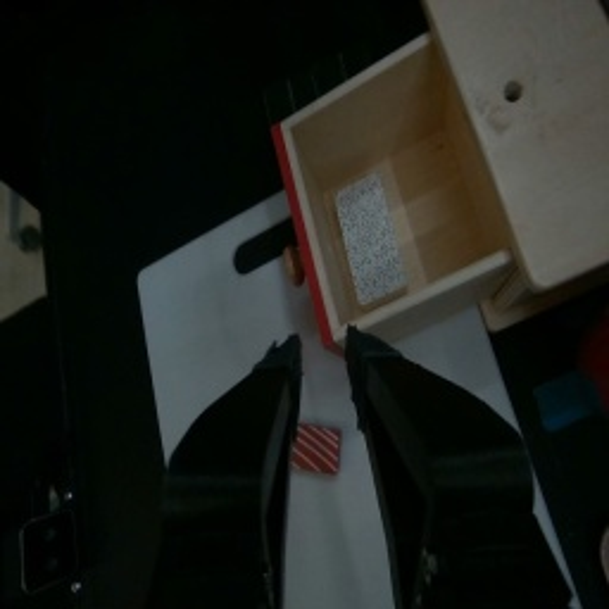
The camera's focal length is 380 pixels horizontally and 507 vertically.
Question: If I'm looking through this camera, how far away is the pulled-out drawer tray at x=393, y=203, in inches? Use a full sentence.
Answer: In this image, the depth of the pulled-out drawer tray at x=393, y=203 is roughly 12.0 in.

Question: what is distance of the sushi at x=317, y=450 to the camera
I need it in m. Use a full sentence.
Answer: Measured from the camera, the sushi at x=317, y=450 is 0.285 m away.

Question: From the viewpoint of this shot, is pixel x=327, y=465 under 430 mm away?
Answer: yes

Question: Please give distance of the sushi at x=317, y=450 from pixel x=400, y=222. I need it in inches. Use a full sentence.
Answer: The distance separating the sushi at x=317, y=450 and pixel x=400, y=222 is roughly 5.9 in.

